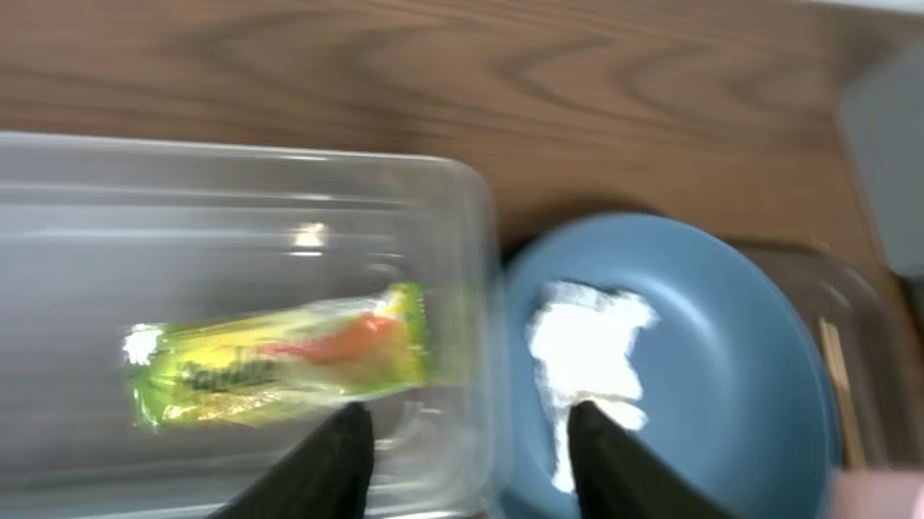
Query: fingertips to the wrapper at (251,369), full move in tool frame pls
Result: left by 9.6cm, down by 6.5cm and forward by 9.7cm
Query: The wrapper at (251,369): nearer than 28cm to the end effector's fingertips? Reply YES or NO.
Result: YES
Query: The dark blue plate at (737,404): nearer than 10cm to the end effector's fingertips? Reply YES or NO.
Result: NO
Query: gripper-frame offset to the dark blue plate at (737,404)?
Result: right by 16.4cm, down by 12.9cm and forward by 14.3cm
